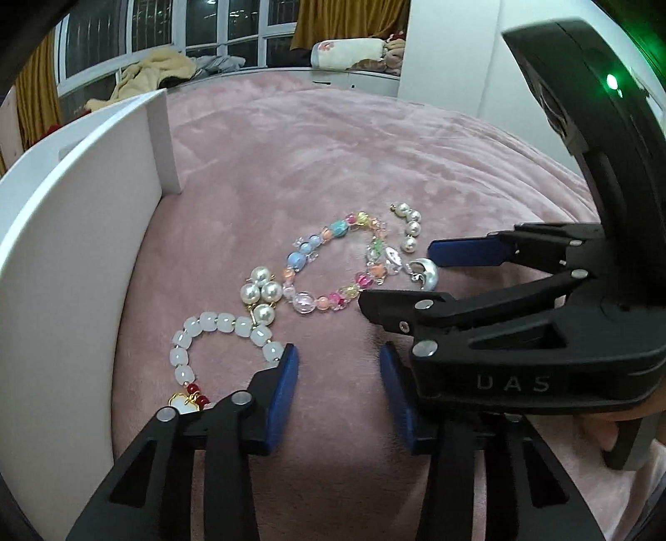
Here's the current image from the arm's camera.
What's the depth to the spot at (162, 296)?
Approximately 5.0 in
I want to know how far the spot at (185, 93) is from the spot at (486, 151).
Approximately 23.3 in
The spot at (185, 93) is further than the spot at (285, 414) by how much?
Approximately 10.3 in
